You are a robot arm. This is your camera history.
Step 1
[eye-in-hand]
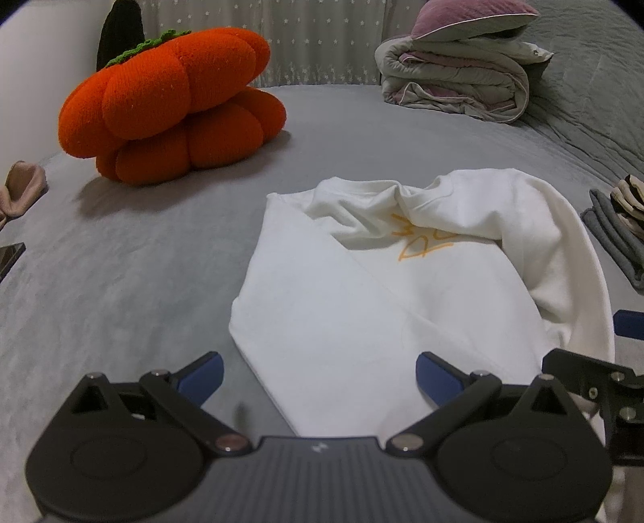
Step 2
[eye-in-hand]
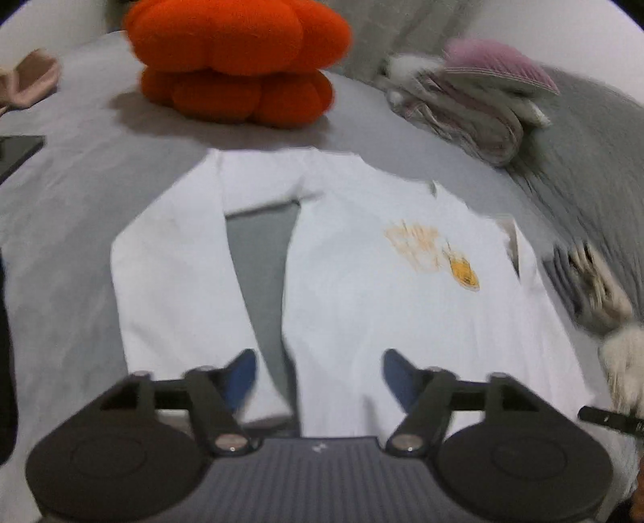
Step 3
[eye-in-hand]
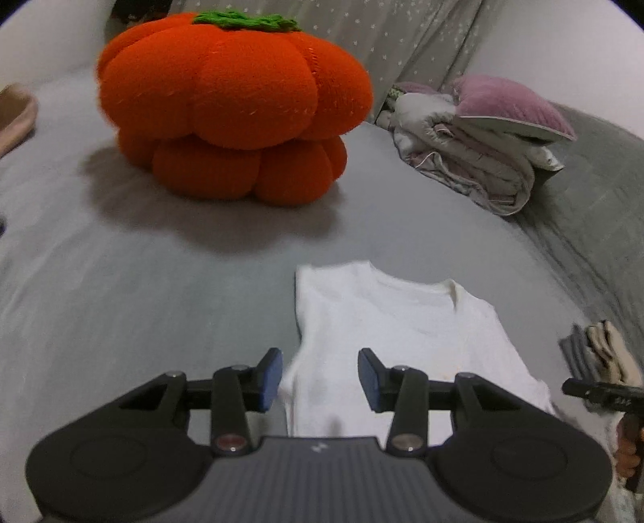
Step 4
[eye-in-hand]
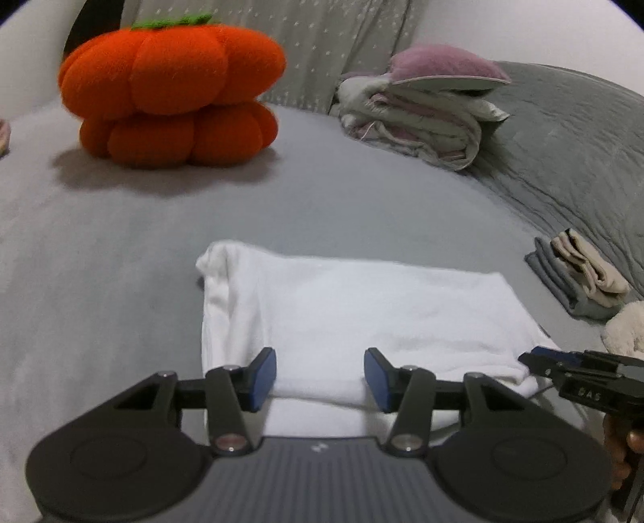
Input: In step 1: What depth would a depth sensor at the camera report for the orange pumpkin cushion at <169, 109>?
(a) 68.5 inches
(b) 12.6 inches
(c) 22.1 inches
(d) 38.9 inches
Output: b
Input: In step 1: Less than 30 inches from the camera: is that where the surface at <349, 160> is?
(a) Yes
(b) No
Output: a
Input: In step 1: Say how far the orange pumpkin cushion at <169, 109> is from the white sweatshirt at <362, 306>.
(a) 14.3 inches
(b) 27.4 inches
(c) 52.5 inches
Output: a
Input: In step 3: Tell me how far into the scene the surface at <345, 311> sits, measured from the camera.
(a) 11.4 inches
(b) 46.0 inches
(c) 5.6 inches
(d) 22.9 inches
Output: a
